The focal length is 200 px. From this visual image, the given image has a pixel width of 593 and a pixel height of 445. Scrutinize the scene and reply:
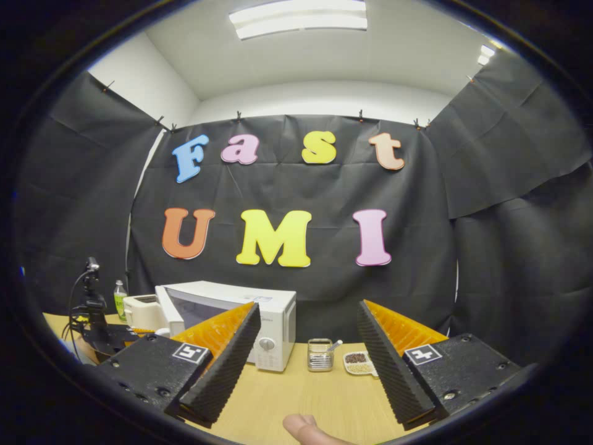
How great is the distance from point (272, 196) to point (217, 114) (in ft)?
5.373

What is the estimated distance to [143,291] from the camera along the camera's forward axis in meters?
0.845

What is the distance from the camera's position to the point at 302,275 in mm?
899

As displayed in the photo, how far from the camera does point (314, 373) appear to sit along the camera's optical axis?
0.417 m

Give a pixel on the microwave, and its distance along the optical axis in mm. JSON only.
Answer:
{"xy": [282, 324], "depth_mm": 441}

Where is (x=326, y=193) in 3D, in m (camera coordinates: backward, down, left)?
(-1.013, -0.172, -0.157)

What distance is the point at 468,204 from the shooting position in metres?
0.691

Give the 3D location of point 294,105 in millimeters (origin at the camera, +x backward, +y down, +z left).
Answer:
(-1625, -1310, 28)

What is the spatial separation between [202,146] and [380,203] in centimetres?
114.9

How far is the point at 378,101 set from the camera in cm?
147.5

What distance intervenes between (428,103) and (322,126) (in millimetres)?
1446

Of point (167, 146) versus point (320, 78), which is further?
point (320, 78)

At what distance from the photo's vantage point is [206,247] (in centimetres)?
94.2

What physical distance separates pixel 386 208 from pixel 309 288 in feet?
1.958

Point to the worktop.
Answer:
(309, 395)

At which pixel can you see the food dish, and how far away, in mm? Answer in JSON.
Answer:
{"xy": [358, 363], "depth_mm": 445}

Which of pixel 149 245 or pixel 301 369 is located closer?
pixel 301 369

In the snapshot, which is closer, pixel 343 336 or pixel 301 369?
pixel 301 369

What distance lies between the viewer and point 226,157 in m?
1.070

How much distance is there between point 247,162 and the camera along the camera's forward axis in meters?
1.062
